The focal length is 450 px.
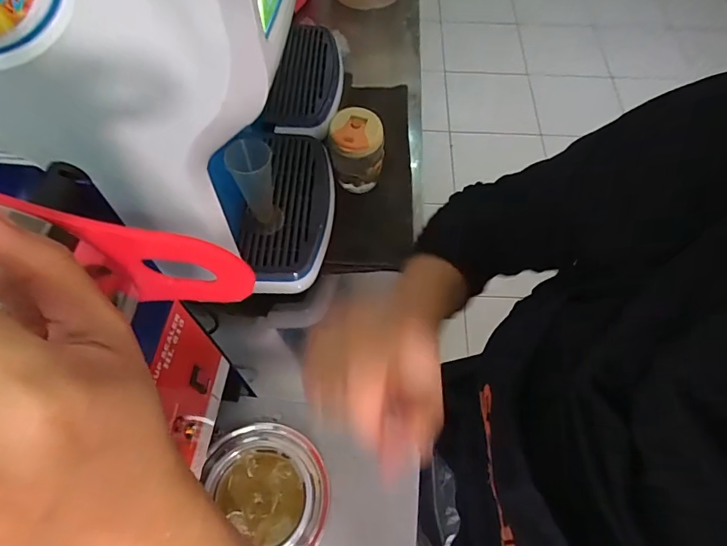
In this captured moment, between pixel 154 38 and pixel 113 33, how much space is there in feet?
0.072

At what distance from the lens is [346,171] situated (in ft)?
2.187

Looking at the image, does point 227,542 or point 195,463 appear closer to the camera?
point 227,542

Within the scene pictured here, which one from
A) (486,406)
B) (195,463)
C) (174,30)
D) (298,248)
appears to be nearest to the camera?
(174,30)

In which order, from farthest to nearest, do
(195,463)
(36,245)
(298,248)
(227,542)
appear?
1. (298,248)
2. (195,463)
3. (227,542)
4. (36,245)

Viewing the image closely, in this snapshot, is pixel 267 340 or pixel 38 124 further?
pixel 267 340

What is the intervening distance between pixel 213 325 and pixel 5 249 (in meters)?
0.423

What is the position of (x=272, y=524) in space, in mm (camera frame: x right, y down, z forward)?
(-77, 212, 376)

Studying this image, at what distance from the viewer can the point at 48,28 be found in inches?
9.90

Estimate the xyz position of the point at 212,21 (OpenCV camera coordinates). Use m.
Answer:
(-0.084, -0.140, 0.249)

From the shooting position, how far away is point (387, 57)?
0.875 meters

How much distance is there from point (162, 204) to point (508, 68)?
202.7 centimetres

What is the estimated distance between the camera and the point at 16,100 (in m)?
0.288

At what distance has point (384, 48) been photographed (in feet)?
2.927

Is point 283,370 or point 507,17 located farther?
point 507,17

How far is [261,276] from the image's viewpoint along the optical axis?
570 mm

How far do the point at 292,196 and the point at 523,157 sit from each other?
5.129 ft

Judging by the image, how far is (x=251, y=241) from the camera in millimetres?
567

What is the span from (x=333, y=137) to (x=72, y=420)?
56.3 centimetres

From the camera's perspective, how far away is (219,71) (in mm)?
281

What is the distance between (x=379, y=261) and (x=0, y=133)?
1.452ft

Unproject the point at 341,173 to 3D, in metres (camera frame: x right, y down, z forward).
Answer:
(-0.034, -0.150, 0.674)

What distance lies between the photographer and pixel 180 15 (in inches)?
9.59
